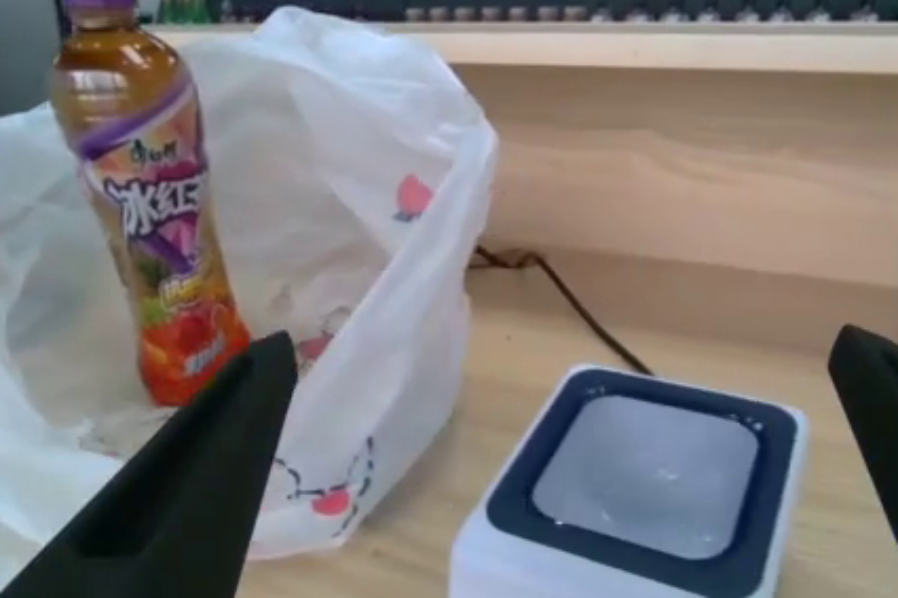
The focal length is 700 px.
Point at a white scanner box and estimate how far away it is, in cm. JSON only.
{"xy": [615, 558], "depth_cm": 21.5}
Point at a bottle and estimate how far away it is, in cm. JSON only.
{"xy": [123, 87], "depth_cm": 32.7}
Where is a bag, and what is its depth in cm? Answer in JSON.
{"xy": [347, 129], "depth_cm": 38.7}
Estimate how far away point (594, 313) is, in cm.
50.5
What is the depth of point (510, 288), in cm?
54.3
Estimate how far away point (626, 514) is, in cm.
23.2
